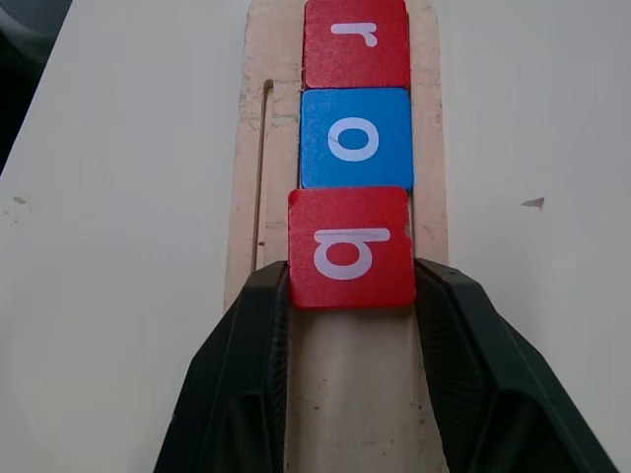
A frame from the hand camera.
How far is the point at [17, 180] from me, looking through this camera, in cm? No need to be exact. 14
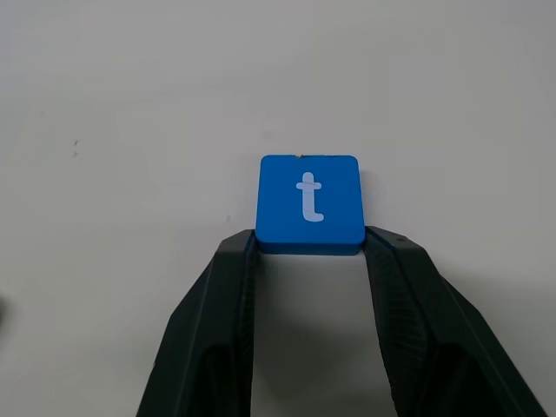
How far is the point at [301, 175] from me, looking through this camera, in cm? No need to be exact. 10
